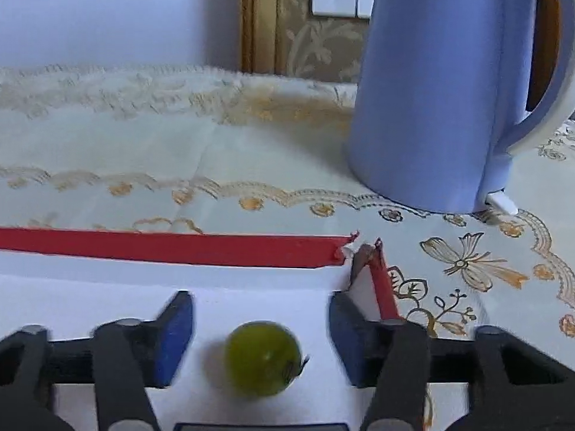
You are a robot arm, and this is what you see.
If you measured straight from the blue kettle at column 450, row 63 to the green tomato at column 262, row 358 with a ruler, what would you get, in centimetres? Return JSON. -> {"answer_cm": 22.7}
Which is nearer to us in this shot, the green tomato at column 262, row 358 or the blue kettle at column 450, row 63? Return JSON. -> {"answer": "green tomato"}
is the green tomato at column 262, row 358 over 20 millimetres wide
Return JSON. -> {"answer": true}
